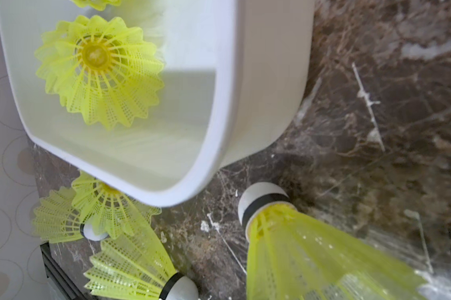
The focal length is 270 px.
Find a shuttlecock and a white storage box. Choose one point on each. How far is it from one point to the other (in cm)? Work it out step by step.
Shuttlecock: at (132, 272), depth ≈ 19.9 cm
White storage box: at (226, 12), depth ≈ 6.1 cm
Difference across the image ≈ 13.5 cm
Depth difference = 19.9 - 6.1 = 13.8 cm
Straight-line distance = √(difference across the image² + depth difference²) = √(13.5² + 13.8²) = 19.3 cm
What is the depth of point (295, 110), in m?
0.12
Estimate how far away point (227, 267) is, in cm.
18.6
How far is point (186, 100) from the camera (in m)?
0.18
